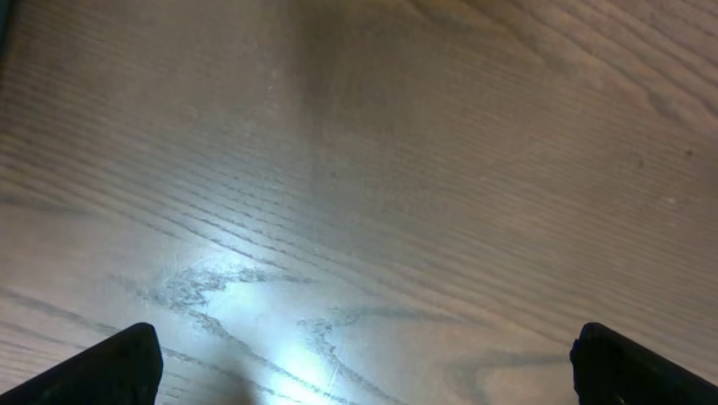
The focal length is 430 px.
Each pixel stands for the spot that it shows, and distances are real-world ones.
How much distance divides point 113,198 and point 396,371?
0.719 feet

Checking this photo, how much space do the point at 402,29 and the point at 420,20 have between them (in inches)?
0.49

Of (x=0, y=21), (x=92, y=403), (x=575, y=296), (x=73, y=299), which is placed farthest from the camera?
(x=575, y=296)

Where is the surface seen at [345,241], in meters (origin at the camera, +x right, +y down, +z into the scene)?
(-0.009, 0.025, 0.287)

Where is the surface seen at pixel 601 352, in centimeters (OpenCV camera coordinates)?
(4.8, 3.0, 8.5)

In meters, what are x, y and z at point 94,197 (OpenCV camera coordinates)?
(-0.162, -0.003, 0.264)

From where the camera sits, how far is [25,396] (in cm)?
6.3

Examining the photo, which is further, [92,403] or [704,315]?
[704,315]

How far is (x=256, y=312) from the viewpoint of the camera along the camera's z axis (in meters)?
0.288

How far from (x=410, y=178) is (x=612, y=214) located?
0.151m

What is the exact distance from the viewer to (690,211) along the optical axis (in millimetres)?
313

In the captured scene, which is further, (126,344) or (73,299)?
(73,299)

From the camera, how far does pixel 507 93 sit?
283 mm

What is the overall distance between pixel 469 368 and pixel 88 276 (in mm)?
264

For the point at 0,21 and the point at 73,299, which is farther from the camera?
the point at 73,299

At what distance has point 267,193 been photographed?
0.276 metres

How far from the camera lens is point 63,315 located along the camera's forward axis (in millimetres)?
274

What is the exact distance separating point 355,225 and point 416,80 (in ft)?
0.333

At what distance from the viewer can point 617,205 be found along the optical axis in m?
0.305

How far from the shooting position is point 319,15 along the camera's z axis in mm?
261

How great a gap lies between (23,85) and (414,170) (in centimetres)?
24.0

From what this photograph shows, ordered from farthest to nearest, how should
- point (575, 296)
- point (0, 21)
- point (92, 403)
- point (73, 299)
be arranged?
point (575, 296)
point (73, 299)
point (0, 21)
point (92, 403)

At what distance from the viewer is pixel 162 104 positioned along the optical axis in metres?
0.260
